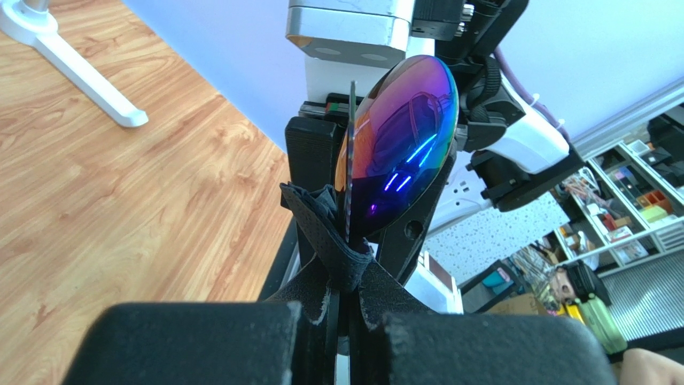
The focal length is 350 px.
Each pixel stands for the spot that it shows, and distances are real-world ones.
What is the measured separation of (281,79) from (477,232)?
2232 mm

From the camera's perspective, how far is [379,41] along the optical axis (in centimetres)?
12.6

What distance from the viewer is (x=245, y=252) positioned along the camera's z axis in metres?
0.557

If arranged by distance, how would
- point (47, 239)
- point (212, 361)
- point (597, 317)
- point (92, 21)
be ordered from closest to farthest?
point (212, 361), point (47, 239), point (92, 21), point (597, 317)

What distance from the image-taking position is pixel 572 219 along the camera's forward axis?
172.54 inches

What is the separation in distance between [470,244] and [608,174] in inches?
118.98

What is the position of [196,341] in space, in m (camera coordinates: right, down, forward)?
(-0.013, 0.013, 0.031)

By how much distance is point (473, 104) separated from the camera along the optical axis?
0.250m

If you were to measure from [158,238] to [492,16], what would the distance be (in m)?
0.457

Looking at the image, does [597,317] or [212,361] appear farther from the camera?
[597,317]

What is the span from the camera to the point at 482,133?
0.853 ft

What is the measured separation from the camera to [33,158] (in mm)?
399

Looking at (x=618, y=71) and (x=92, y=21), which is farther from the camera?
(x=618, y=71)

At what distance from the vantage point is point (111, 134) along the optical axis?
0.489m

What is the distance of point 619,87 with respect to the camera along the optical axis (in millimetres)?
657

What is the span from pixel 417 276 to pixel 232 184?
1.839 ft

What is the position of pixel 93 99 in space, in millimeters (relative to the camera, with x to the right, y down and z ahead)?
(-363, -137, 491)

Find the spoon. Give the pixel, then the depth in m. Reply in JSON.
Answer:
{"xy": [397, 144], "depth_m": 0.098}
